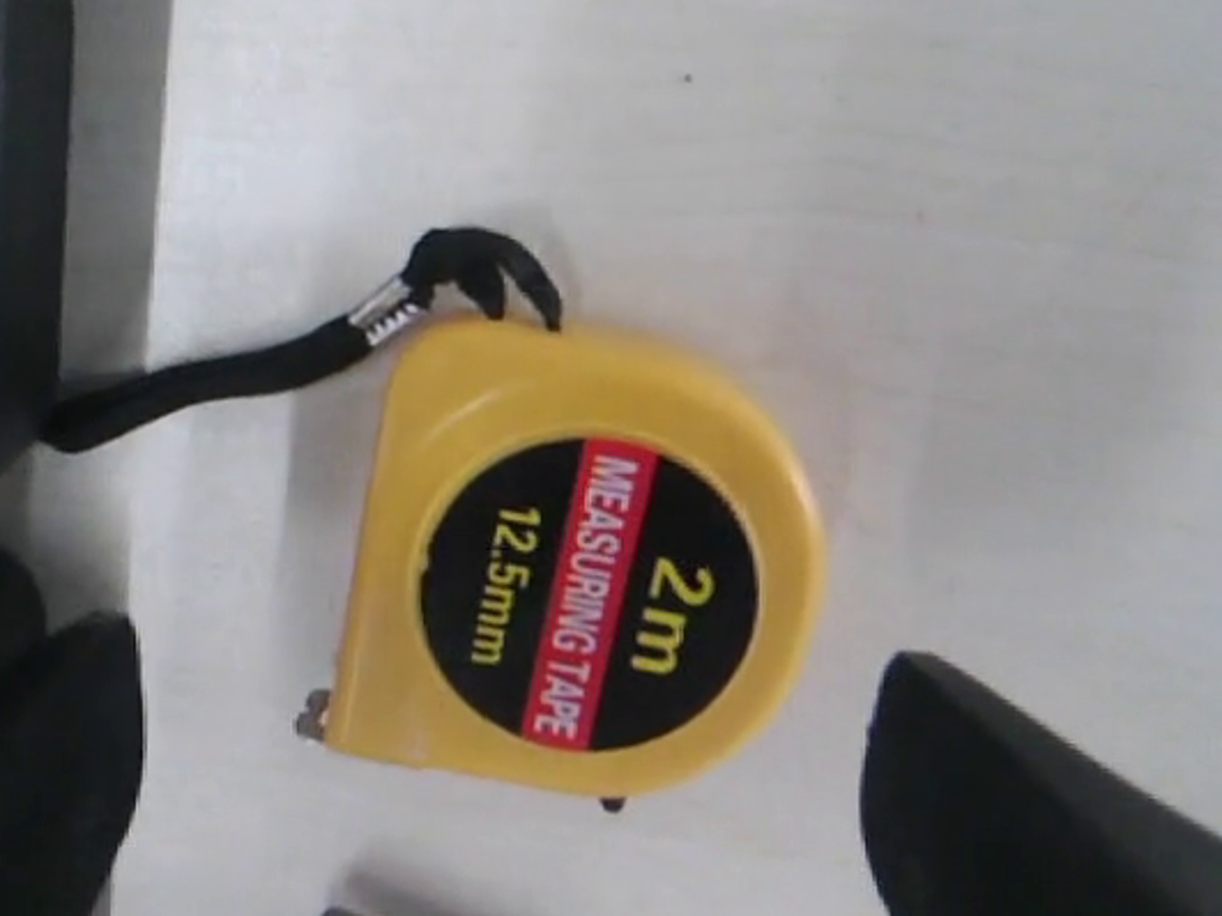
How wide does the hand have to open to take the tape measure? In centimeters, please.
About 5.5 cm
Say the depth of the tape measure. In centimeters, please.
About 13.5 cm
